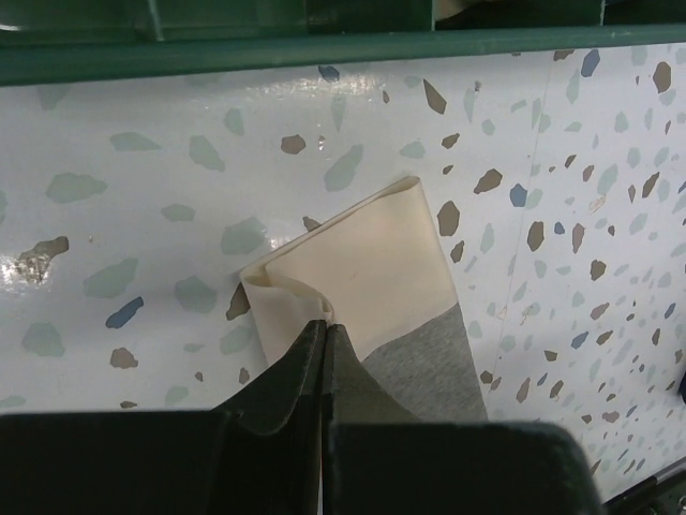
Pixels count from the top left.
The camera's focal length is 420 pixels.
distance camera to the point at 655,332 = 14.3in.
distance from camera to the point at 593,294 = 11.9in.
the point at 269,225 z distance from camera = 6.9in.
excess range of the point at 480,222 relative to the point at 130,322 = 2.6in.
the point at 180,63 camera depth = 2.8in.
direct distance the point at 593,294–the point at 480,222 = 5.3in.
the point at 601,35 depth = 4.4in.
